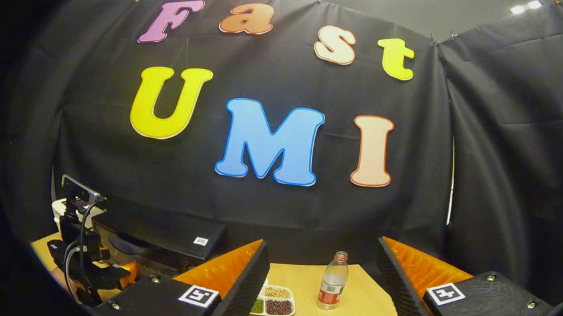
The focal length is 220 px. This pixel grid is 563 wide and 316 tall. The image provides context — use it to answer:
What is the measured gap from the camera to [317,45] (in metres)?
0.697

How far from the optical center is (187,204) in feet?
2.113

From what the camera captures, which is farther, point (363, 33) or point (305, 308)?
point (363, 33)

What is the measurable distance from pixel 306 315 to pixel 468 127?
3.010 feet

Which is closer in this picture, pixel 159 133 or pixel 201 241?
pixel 201 241

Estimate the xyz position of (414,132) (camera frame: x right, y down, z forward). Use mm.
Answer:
(497, -111, 686)

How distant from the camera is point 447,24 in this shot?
753mm

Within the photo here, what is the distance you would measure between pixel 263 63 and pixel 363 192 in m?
0.613

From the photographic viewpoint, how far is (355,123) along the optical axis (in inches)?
26.65

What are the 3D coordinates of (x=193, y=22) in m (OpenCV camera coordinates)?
(-0.414, -0.636, 0.672)

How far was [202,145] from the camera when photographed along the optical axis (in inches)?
25.76

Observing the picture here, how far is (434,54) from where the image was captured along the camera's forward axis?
28.93 inches

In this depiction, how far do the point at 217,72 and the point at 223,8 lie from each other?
0.402 metres

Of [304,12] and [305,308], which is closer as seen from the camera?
[305,308]

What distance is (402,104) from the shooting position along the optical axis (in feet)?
2.286

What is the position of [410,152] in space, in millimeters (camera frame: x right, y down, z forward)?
(470, -22, 680)

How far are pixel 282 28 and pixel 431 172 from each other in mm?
865

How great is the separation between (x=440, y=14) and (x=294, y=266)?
69.60 inches

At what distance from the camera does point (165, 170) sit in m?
0.650

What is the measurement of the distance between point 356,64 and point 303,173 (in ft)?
1.674

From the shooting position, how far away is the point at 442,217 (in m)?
0.627
